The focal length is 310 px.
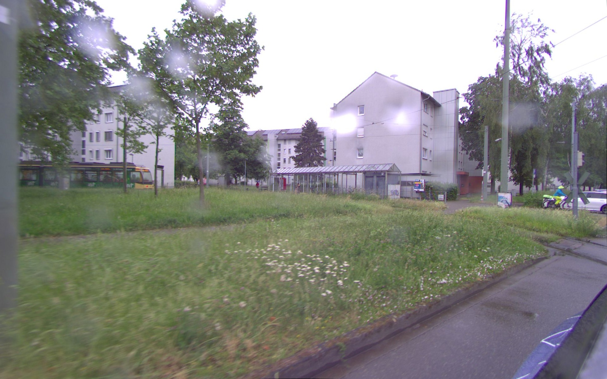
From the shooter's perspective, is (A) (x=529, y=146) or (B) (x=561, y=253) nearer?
(B) (x=561, y=253)

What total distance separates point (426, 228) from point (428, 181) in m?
23.5

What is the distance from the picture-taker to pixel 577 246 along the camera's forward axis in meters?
7.95

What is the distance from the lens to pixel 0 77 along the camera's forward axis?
7.56 feet

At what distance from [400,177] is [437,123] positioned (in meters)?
13.9

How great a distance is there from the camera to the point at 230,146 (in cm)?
4585

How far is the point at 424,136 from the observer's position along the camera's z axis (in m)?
36.3

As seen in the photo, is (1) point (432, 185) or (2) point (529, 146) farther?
(2) point (529, 146)

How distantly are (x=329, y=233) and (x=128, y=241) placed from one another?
386 cm

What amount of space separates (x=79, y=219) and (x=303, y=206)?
8.08 metres

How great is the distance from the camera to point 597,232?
1004cm

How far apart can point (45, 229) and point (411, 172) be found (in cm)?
3394

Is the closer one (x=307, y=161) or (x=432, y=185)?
(x=432, y=185)

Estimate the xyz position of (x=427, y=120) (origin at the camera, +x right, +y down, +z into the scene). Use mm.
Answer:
(15046, -7383, 36966)

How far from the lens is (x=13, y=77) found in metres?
2.40

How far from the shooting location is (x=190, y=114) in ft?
47.4

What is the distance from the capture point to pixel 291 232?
6509 millimetres

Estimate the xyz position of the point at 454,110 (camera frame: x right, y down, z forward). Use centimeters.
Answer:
(1903, -887, 3851)

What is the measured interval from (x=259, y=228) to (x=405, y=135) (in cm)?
3296

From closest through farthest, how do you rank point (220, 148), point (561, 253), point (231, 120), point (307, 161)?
1. point (561, 253)
2. point (220, 148)
3. point (231, 120)
4. point (307, 161)

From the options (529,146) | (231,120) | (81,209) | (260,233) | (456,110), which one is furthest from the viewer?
(231,120)

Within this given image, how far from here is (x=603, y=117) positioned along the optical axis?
4260cm

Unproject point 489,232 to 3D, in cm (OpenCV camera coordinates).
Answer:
(434, 104, 718)
